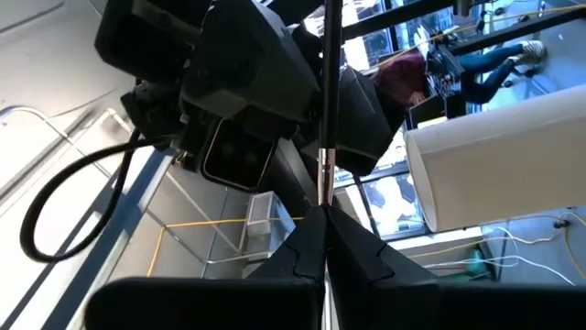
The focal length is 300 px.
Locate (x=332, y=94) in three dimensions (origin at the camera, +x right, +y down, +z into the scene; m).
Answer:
(0.013, -0.025, 0.103)

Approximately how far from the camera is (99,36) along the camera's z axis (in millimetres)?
135

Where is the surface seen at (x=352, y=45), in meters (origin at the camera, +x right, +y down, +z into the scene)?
(0.629, -1.345, 3.241)

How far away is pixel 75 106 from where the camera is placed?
1908mm

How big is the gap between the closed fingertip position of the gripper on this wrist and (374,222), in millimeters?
4952

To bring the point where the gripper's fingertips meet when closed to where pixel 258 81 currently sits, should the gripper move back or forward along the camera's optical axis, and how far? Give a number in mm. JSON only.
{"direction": "forward", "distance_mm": 20}

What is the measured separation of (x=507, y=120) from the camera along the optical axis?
375 mm

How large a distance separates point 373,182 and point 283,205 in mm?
1348

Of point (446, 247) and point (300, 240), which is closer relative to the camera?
point (300, 240)

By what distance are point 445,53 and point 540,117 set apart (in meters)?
1.63

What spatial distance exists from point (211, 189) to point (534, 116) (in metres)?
3.07

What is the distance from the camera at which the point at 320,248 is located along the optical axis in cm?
7.3

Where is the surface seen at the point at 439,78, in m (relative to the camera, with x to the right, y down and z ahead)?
(0.932, -0.578, 1.902)

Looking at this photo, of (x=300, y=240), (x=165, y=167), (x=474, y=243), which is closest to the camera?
(x=300, y=240)

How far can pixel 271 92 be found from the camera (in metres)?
0.12

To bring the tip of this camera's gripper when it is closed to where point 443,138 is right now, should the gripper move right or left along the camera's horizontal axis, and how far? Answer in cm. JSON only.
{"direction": "right", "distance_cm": 18.6}

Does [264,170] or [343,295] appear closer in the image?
[343,295]

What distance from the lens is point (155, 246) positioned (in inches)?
91.68

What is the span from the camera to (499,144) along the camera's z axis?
1.190ft

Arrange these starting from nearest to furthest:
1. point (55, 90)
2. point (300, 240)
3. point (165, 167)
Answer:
1. point (300, 240)
2. point (165, 167)
3. point (55, 90)

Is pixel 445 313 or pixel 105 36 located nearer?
pixel 445 313

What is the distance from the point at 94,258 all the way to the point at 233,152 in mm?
1144

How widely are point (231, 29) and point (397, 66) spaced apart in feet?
7.76

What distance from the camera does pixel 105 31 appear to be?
0.13 meters

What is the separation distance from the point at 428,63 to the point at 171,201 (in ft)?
7.63

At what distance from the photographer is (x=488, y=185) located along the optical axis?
0.37 meters

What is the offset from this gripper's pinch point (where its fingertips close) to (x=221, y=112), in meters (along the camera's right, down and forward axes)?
(-0.050, -0.049, 0.049)
